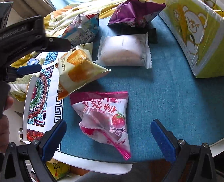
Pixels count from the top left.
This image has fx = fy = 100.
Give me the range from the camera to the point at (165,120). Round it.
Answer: 13 cm
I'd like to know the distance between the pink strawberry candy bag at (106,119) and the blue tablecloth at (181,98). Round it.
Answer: 12 cm
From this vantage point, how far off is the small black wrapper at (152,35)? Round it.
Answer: 19 cm
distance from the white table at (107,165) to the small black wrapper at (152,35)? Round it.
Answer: 27 cm
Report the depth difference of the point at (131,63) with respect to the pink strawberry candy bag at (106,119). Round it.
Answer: 5 cm
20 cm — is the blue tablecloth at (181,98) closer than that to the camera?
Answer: yes
